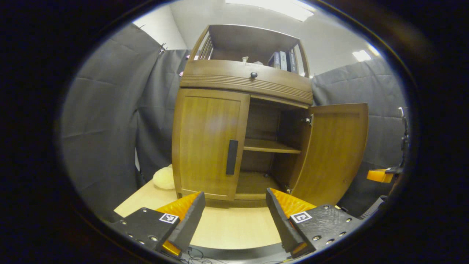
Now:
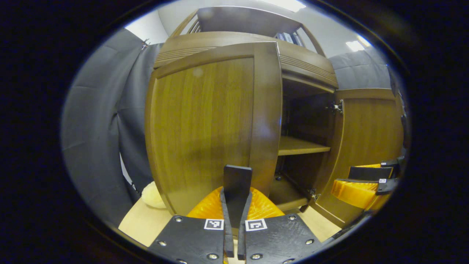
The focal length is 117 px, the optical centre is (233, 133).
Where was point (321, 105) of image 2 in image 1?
[299, 117]
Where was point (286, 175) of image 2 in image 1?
[271, 173]
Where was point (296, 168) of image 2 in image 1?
[279, 167]
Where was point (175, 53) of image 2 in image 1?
[195, 79]
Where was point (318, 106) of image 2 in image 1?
[297, 117]
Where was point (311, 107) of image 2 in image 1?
[293, 118]
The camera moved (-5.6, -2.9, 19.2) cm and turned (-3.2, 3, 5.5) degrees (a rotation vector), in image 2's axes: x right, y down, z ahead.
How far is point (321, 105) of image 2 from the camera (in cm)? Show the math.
Match in image 1: (299, 117)
Lens distortion: too large to triangulate
Depth ~ 38.1 cm
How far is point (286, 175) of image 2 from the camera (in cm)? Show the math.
Match in image 1: (271, 173)
Lens distortion: too large to triangulate
Depth ~ 64.0 cm
